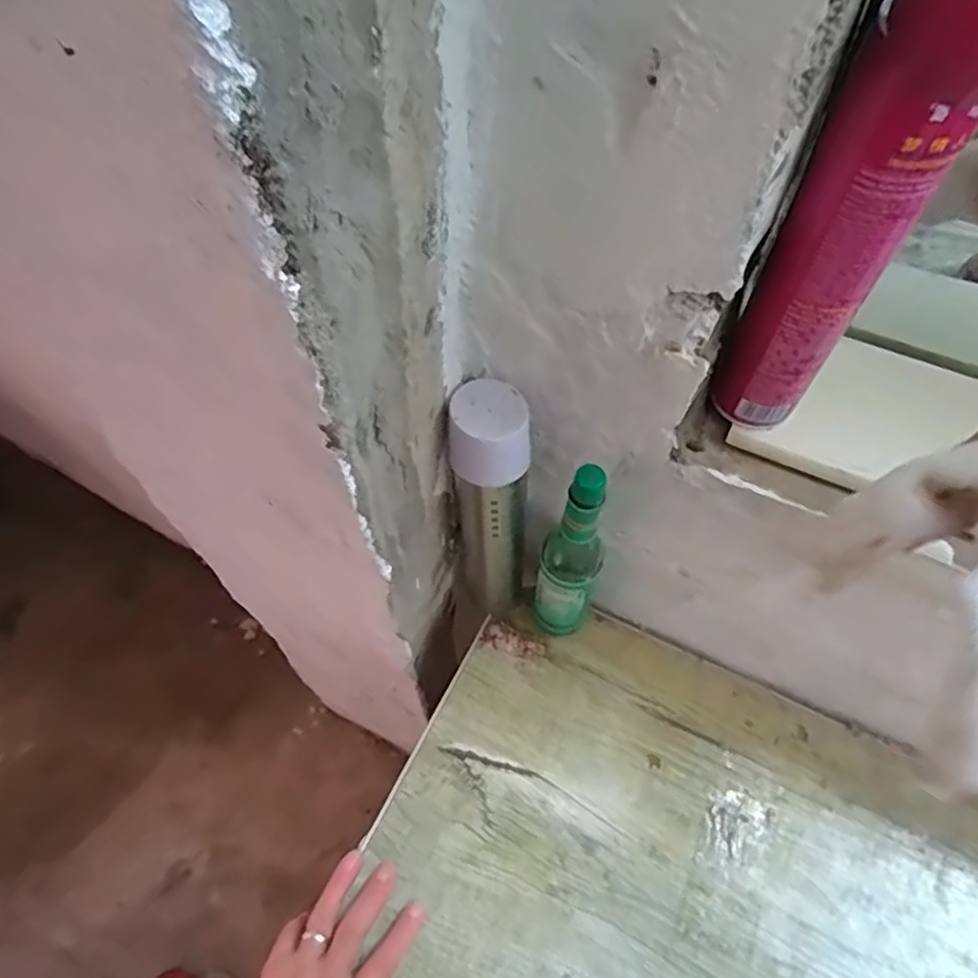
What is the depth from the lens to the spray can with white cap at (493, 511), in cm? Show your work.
Opposite edges: (488, 378), (488, 613)
True span parallel to the image plane ≈ 18.4 cm
Span in pixels = 613 - 378 = 235 px
Focal length ≈ 660 px
Distance from the camera = focal length * true span / span in pixels = 660 * 18.4 / 235 = 51.7 cm
